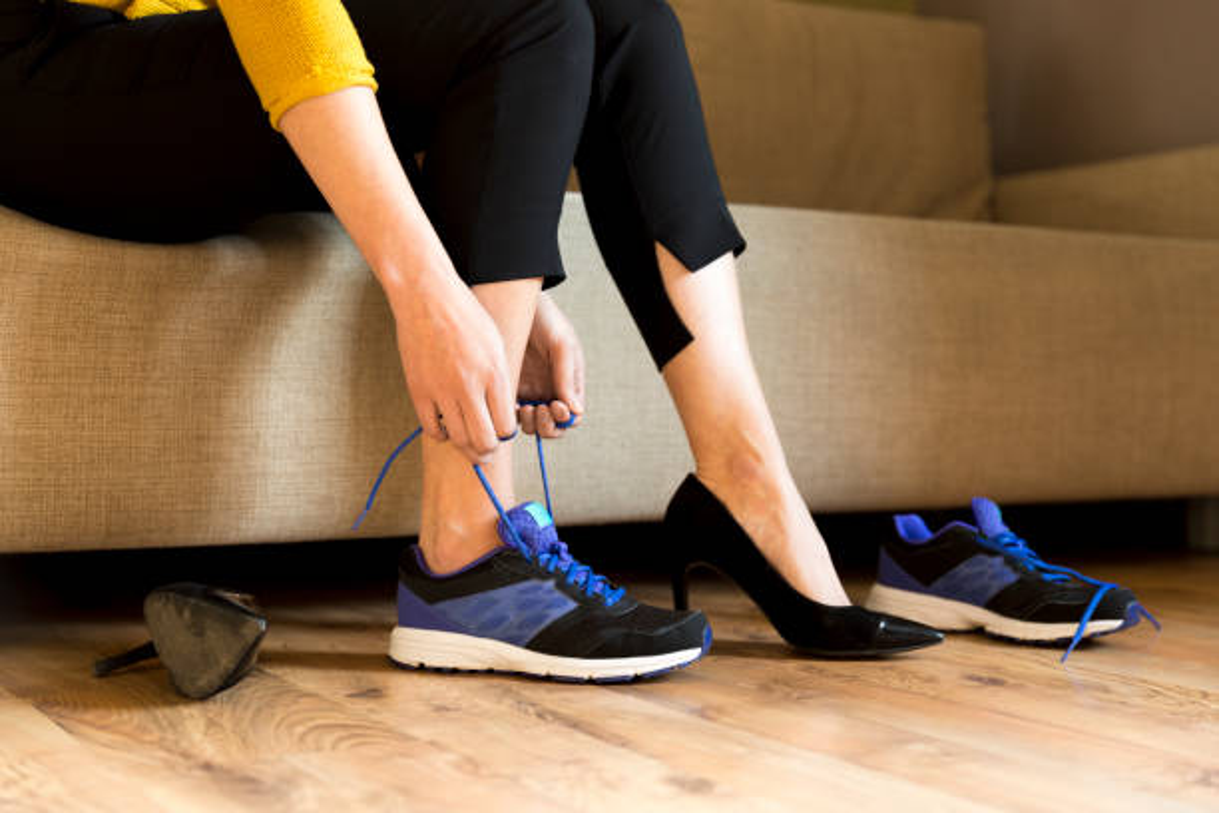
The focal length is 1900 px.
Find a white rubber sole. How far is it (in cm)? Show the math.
Pixel: (520, 660)
Opposite edges: (393, 648), (696, 660)
Span in pixels = sqrt((696 - 393)^2 + (660 - 648)^2) = 303 px
Real span: about 24.4 cm
Distance from the camera = focal length * real span / span in pixels = 1900 * 24.4 / 303 = 153.0 cm
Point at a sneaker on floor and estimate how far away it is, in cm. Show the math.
Pixel: (536, 614)
Opposite edges: (401, 594), (708, 638)
Span in pixels = sqrt((708 - 401)^2 + (638 - 594)^2) = 310 px
Real span: about 24.7 cm
Distance from the camera = focal length * real span / span in pixels = 1900 * 24.7 / 310 = 151.4 cm
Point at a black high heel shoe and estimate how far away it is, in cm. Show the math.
Pixel: (771, 588)
Opposite edges: (666, 519), (921, 648)
Span in pixels = sqrt((921 - 666)^2 + (648 - 519)^2) = 286 px
Real span: about 24.3 cm
Distance from the camera = focal length * real span / span in pixels = 1900 * 24.3 / 286 = 161.4 cm
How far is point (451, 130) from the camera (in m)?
1.505
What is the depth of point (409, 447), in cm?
182.0
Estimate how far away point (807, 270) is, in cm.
205.0
